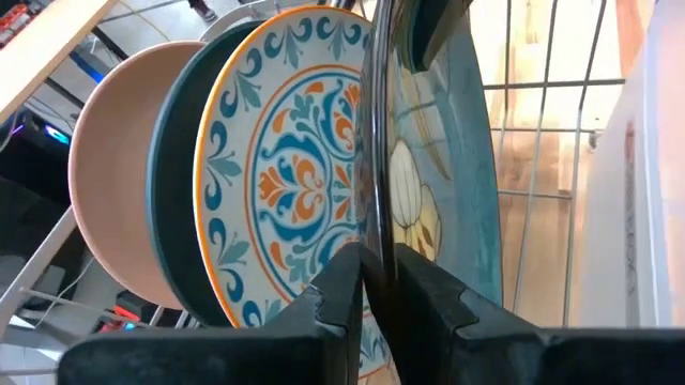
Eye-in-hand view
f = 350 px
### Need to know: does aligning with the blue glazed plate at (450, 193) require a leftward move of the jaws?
no

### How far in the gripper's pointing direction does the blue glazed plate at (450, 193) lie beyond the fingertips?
7.0 cm

